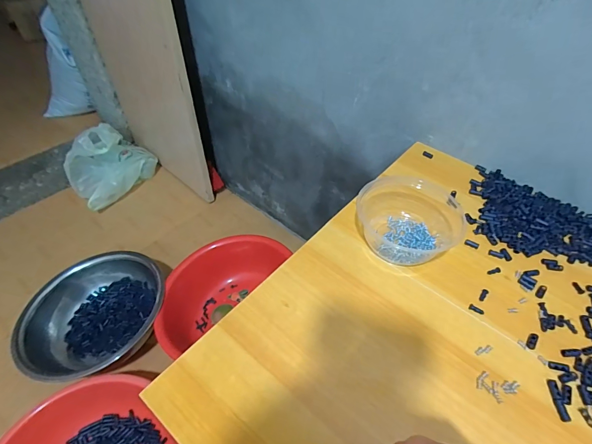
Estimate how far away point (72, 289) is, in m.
0.774
